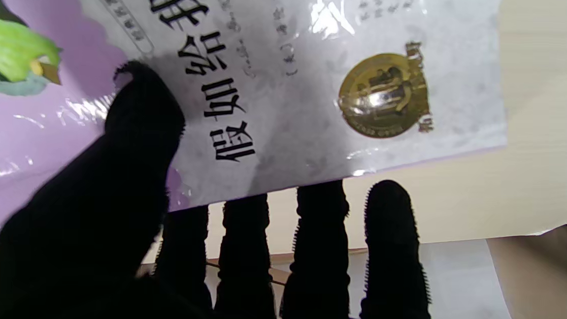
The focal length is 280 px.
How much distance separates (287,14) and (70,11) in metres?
0.067

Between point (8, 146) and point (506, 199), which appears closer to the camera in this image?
point (8, 146)

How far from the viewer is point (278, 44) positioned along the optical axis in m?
0.093

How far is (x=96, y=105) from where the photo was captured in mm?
104

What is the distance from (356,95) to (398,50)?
0.019 metres

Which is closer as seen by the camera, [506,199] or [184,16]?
[184,16]

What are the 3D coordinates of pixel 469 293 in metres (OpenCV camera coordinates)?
(0.271, 0.196, 0.429)

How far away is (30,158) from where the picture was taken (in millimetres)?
110

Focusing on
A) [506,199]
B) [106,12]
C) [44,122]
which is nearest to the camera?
[106,12]

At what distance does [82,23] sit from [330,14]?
80 mm

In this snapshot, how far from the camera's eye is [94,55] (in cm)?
9.1

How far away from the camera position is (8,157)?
0.108 m

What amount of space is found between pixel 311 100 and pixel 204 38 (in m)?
0.042

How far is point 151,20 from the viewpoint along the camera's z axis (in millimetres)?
84

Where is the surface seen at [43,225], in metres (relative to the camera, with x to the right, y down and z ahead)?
(-0.045, 0.012, 0.048)

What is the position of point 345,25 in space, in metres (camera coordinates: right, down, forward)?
(0.020, -0.044, 0.092)

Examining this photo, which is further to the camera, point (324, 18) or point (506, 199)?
point (506, 199)

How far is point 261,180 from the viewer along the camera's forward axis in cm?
11.4

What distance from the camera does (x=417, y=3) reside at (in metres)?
0.090

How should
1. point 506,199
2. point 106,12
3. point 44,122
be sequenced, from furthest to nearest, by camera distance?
1. point 506,199
2. point 44,122
3. point 106,12

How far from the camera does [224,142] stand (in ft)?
0.345

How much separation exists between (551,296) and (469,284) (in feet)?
0.329
